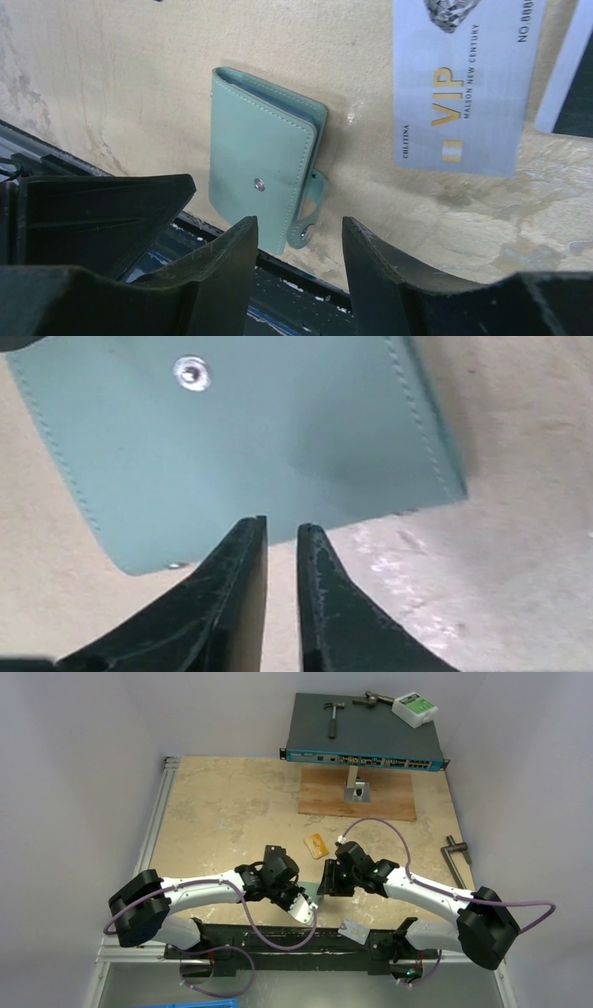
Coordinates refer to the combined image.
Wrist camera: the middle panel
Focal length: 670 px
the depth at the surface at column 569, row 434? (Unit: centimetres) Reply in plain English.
Roughly 16 cm.
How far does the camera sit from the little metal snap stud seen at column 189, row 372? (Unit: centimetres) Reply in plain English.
The depth is 17 cm.
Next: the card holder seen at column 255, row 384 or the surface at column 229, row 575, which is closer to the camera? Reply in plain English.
The surface at column 229, row 575, by the look of it.
